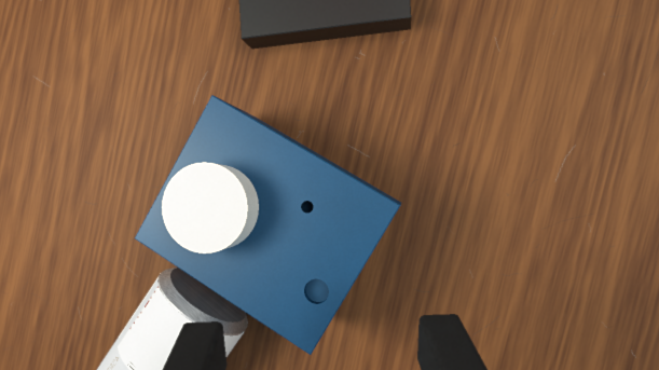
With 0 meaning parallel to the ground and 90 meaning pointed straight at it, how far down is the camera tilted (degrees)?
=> 81
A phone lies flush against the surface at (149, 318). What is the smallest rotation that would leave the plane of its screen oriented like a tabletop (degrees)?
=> 28
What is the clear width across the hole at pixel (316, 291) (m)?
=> 0.01
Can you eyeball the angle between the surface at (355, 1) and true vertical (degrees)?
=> 90
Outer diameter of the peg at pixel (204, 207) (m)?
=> 0.04
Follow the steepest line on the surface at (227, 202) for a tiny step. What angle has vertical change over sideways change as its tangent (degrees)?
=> 0
